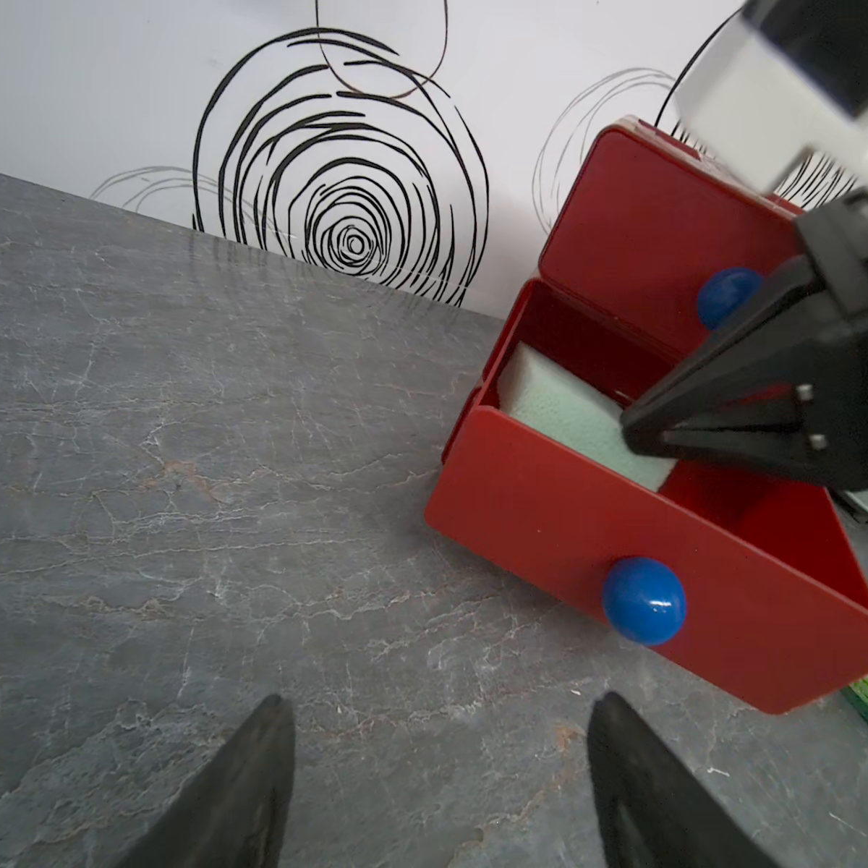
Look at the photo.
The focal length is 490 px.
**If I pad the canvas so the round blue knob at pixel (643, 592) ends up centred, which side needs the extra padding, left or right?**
Right.

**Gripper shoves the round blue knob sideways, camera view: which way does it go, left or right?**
Right.

